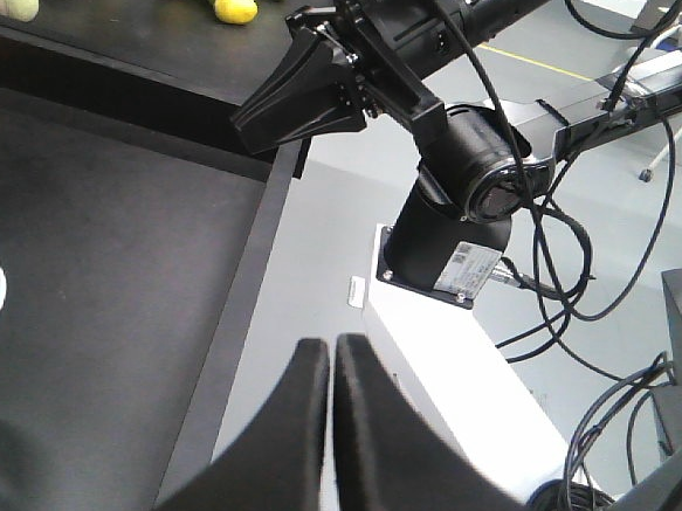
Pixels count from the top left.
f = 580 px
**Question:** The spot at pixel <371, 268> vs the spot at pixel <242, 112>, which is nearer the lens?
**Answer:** Should be the spot at pixel <242, 112>.

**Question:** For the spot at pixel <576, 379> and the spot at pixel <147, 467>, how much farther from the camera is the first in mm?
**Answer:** The spot at pixel <576, 379> is 1249 mm farther back.

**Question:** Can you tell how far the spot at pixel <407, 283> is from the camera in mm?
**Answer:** Estimated at 518 mm.

